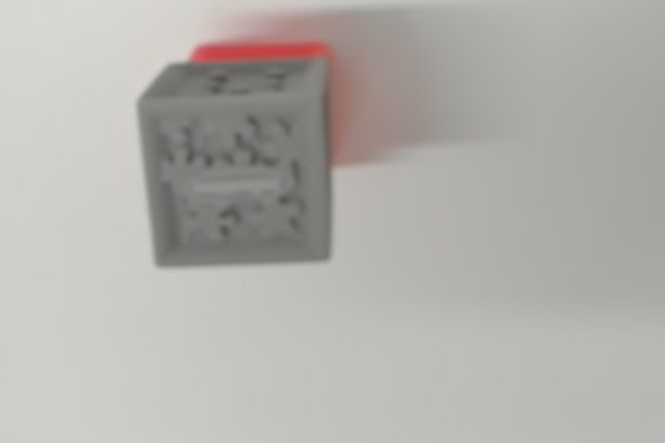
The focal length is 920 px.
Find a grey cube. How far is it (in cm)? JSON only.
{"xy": [235, 133], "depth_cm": 27.3}
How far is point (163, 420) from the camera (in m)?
0.42
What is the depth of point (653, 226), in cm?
38.9
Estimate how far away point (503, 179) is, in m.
0.39
